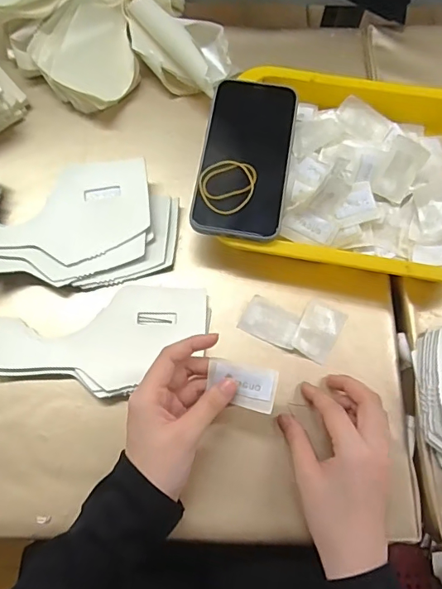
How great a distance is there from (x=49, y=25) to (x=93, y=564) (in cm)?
48.4

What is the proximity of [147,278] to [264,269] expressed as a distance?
0.363ft

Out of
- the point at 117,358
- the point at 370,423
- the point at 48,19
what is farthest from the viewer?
the point at 48,19

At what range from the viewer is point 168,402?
375 millimetres

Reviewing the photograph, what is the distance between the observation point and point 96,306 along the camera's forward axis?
1.409 ft

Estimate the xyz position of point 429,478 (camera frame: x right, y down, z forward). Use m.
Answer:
(0.172, 0.152, 0.395)

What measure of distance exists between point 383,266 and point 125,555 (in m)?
0.306

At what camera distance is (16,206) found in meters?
0.460

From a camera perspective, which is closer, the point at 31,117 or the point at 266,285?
the point at 266,285

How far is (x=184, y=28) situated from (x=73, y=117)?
143 mm

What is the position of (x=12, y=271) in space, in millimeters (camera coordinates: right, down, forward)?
(-185, -20, 415)

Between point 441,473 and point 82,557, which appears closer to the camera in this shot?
point 82,557

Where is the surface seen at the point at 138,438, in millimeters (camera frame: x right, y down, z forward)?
(-61, 107, 349)

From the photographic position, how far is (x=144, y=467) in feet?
1.119

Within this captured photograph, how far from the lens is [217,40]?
483mm

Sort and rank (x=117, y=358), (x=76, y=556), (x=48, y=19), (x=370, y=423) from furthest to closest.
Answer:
(x=48, y=19) → (x=117, y=358) → (x=370, y=423) → (x=76, y=556)

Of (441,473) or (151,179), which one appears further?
(151,179)

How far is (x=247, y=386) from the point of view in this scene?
37.0 centimetres

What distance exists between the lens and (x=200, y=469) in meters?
0.397

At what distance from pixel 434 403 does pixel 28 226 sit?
0.385 meters

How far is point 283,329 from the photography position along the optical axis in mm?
430

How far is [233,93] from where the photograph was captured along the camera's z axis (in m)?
0.452

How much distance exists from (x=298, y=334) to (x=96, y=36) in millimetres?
366
